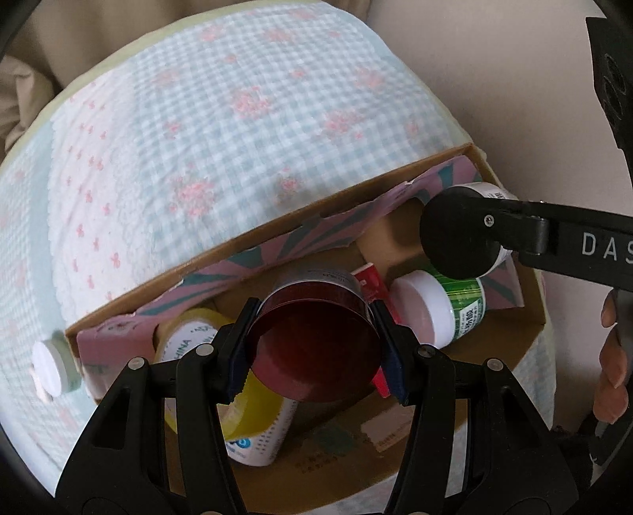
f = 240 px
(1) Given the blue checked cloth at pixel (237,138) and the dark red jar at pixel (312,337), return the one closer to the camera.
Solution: The dark red jar
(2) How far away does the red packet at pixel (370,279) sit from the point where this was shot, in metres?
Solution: 0.17 m
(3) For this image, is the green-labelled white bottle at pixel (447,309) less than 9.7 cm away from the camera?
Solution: Nope
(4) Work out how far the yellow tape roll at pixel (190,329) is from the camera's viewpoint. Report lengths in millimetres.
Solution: 145 mm
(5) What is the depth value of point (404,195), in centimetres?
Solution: 17 cm
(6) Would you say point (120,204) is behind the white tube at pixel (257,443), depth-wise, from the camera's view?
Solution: Yep
